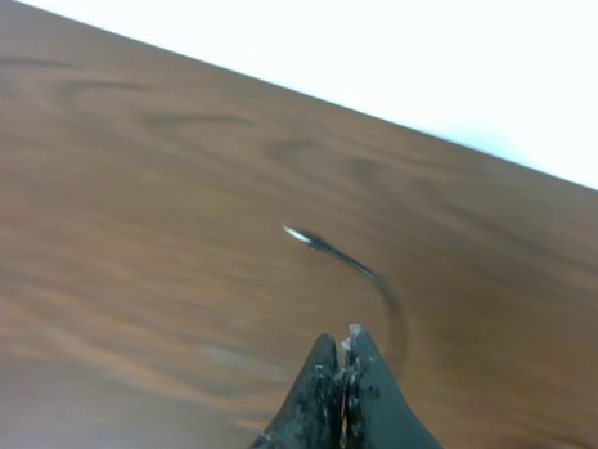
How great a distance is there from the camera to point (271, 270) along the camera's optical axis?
1.287 ft

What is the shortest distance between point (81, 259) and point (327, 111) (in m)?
0.296

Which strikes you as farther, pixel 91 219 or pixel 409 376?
pixel 91 219

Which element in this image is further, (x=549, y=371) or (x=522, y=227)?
(x=522, y=227)

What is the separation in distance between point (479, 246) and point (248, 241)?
234mm

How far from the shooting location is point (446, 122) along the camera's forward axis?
0.464 metres

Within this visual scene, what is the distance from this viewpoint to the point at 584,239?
43.2cm

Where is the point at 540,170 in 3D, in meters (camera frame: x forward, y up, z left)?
(0.472, 0.064, -0.287)

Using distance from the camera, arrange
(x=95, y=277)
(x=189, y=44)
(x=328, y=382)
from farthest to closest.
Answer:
(x=189, y=44) → (x=95, y=277) → (x=328, y=382)

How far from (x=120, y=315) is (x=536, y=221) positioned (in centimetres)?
42.6

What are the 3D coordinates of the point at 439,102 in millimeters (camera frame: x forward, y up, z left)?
(443, 133, -153)

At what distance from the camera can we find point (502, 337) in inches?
14.82

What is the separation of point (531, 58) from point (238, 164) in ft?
0.989

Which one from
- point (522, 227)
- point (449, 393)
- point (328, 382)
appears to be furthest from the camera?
point (522, 227)

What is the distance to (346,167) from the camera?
0.452 m

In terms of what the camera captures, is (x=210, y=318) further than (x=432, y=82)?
No

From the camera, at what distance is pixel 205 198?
422 mm

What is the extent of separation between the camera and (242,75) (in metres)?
0.501

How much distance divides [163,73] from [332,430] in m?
0.503

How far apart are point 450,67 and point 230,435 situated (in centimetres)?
38.7

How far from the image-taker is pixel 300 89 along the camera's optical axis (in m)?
0.496

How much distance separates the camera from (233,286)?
382mm

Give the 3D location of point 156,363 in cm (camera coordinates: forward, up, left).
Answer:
(34.9, -11.3, 11.5)
